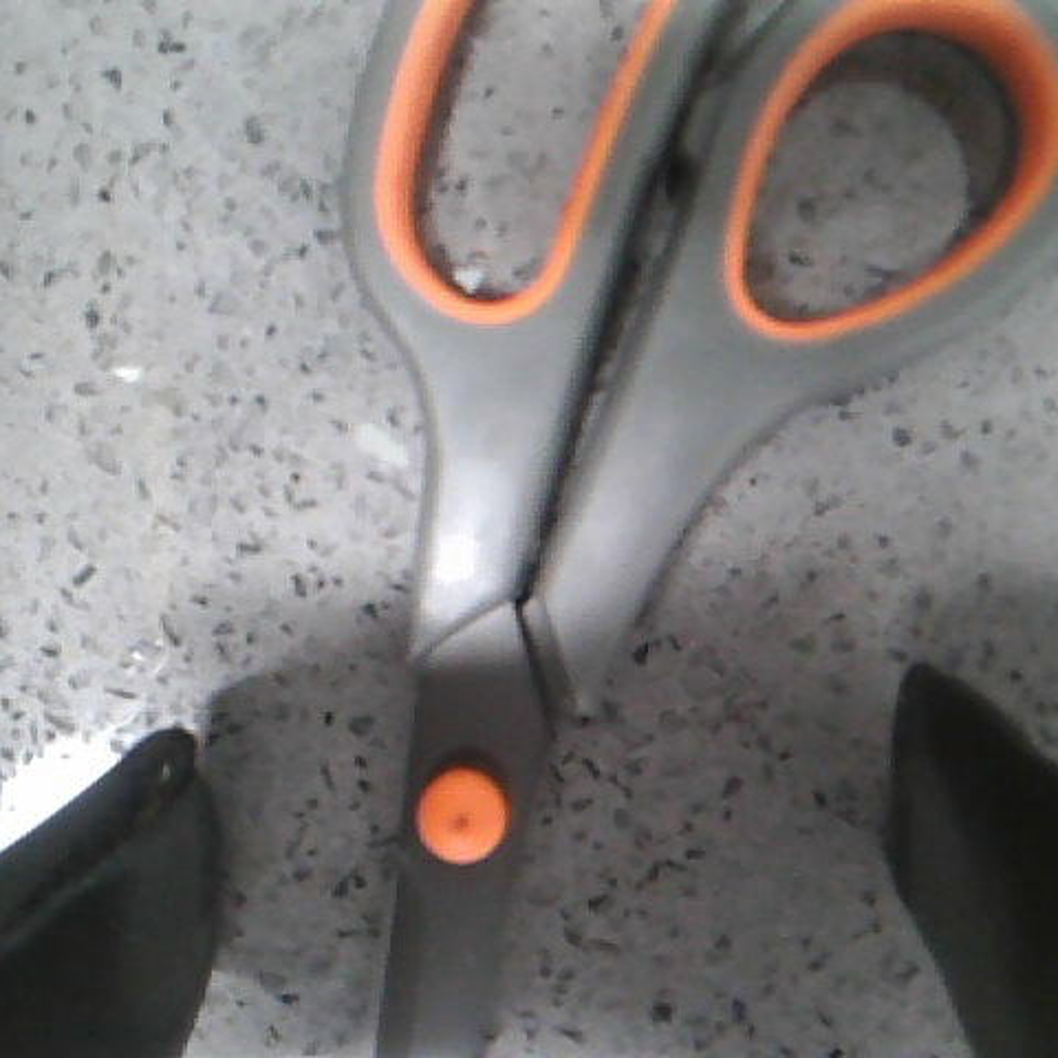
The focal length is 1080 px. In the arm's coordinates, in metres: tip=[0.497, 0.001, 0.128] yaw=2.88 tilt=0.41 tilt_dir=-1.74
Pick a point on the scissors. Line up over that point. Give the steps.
Scissors: at (538, 571)
Going straight down, the gripper lands at: (570, 776)
Error right in the image: about -0.003 m
Error up in the image: about 0.024 m
Image right, in the arm's axes = (cos(yaw), sin(yaw)) = (cos(2.88), sin(2.88)) = (-0.966, 0.259)
Image up, in the arm's axes = (-sin(yaw), cos(yaw)) = (-0.259, -0.966)
Move = error right * image right + error up * image up = -0.003 * (-0.966, 0.259) + 0.024 * (-0.259, -0.966) = (-0.003, -0.024) m
New position = tip + move = (0.497, 0.001) + (-0.003, -0.024) = (0.494, -0.023) m
Length of the move = sqrt((-0.003)^2 + (-0.024)^2) = 0.024 m
Lined up before the move (within 0.02 m)? 0.024 >= 0.02, so no
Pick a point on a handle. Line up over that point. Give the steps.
Handle: at (715, 373)
Going straight down, the gripper lands at: (570, 776)
Error right in the image: about 0.017 m
Error up in the image: about 0.046 m
Image right, in the arm's axes = (cos(yaw), sin(yaw)) = (cos(2.88), sin(2.88)) = (-0.966, 0.259)
Image up, in the arm's axes = (-sin(yaw), cos(yaw)) = (-0.259, -0.966)
Move = error right * image right + error up * image up = 0.017 * (-0.966, 0.259) + 0.046 * (-0.259, -0.966) = (-0.028, -0.040) m
New position = tip + move = (0.497, 0.001) + (-0.028, -0.040) = (0.469, -0.039) m
Length of the move = sqrt((-0.028)^2 + (-0.040)^2) = 0.049 m
Lined up before the move (within 0.02 m)? 0.049 >= 0.02, so no
